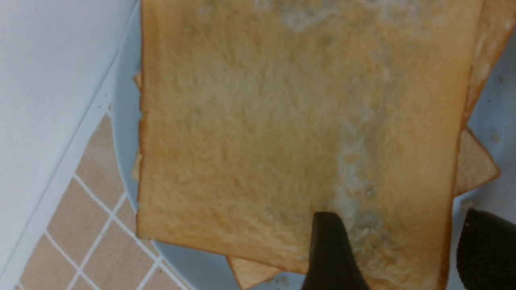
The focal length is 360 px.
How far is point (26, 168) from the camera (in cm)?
20.8
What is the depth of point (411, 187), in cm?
10.9
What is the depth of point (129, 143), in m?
0.181
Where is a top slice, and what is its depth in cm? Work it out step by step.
Position in the image: (262, 121)
Edge pixels: (140, 145), (480, 145)
Apparent size = 480 - 140 = 340 px
True size: about 12.4 cm
Distance = focal length * true size / apparent size = 360 * 12.4 / 340 = 13.1 cm
